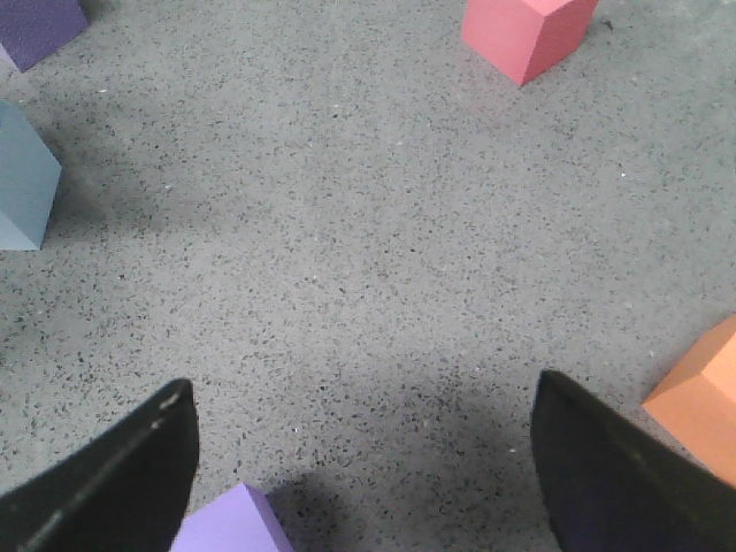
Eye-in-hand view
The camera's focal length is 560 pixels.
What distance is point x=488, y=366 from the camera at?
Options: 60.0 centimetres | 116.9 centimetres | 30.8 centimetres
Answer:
30.8 centimetres
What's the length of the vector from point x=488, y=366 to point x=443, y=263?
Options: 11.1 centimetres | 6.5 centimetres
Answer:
6.5 centimetres
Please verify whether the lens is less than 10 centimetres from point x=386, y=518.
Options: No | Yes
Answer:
No
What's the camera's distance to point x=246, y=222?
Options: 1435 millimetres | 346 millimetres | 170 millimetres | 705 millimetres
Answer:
346 millimetres
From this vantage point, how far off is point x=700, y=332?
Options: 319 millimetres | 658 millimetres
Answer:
319 millimetres
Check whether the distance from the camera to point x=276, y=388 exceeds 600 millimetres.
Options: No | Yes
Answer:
No
